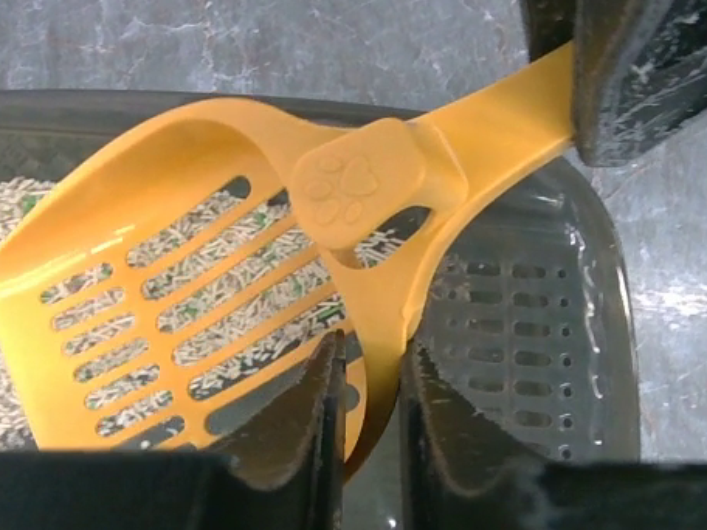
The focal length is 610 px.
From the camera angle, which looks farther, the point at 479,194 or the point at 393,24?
the point at 393,24

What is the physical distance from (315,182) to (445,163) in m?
0.025

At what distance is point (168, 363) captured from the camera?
0.171 m

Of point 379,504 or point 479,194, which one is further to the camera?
point 379,504

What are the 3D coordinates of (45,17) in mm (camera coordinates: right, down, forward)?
(-174, -140, 349)

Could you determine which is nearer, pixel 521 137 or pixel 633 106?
pixel 633 106

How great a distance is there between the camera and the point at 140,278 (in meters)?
0.174

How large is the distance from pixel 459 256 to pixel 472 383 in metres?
0.045

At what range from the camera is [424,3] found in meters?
0.315

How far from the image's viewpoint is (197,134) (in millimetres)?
145

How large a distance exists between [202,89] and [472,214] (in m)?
0.242

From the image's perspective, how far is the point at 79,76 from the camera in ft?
1.109

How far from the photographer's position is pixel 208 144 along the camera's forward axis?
0.490 feet

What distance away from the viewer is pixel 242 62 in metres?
0.324

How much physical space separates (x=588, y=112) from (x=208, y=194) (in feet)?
0.334

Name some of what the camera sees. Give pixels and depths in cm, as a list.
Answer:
- litter box (557, 313): 20.4 cm
- slotted scoop (185, 298): 17.0 cm

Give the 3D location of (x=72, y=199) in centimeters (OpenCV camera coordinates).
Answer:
(-7.3, -1.7, 16.0)

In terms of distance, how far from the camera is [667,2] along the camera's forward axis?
61mm
